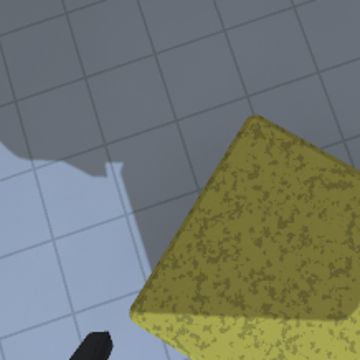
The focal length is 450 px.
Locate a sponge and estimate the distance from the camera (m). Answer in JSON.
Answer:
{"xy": [354, 312], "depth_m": 0.106}

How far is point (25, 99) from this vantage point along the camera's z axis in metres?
0.185

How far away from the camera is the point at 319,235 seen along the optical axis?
11.3 cm

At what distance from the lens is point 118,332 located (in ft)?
0.510

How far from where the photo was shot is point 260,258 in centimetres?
11.6

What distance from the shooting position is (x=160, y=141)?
0.168 metres

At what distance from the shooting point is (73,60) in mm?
184

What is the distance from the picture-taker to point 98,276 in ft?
0.532

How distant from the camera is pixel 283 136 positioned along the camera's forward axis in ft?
0.401
